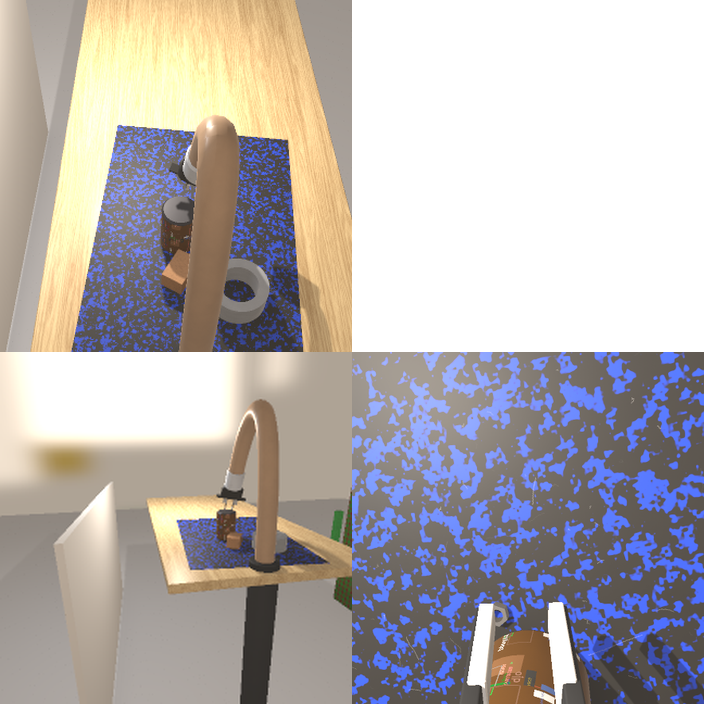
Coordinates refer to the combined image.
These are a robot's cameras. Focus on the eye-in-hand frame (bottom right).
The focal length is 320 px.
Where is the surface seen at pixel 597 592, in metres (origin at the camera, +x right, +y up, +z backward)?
(0.044, -0.041, -0.202)

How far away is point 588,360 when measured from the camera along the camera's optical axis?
0.18 metres

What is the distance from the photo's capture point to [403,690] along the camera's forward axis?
9.07 inches

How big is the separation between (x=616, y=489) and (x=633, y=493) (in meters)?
0.01

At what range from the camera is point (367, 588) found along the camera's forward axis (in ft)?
0.73

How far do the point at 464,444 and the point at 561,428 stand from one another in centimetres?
6.1

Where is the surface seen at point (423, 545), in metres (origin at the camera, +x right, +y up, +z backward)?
(-0.070, -0.012, -0.212)

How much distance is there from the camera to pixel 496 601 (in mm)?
211

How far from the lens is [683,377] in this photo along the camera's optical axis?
0.18 meters

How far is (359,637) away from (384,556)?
0.07 meters

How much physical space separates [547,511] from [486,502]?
39 millimetres

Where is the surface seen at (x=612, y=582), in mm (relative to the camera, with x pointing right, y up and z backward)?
(53, -34, -199)

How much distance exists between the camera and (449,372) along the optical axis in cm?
19.2

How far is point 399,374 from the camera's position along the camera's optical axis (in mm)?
196

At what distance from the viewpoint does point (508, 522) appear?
0.20 m

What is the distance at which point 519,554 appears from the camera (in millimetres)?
204
